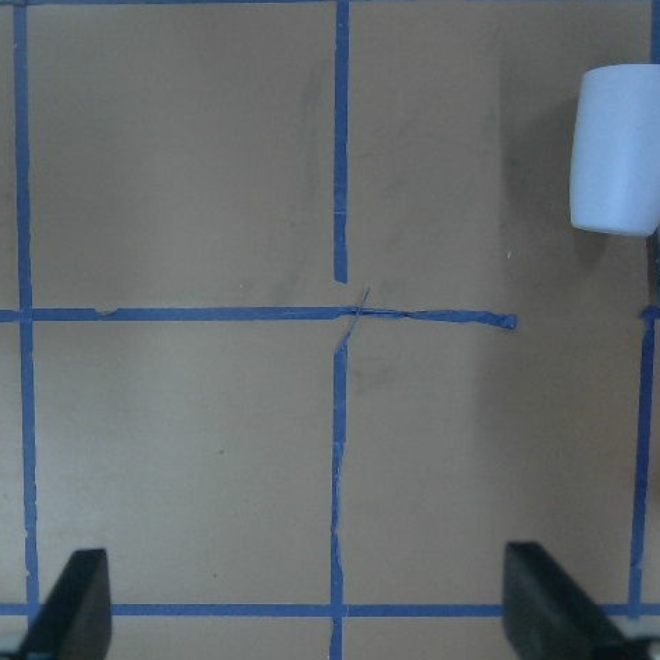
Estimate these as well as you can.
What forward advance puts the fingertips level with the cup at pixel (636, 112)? The cup at pixel (636, 112) is 28.2 cm ahead.
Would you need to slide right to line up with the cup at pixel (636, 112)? yes
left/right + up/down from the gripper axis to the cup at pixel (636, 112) It's 23.5 cm to the right and 17.0 cm up.
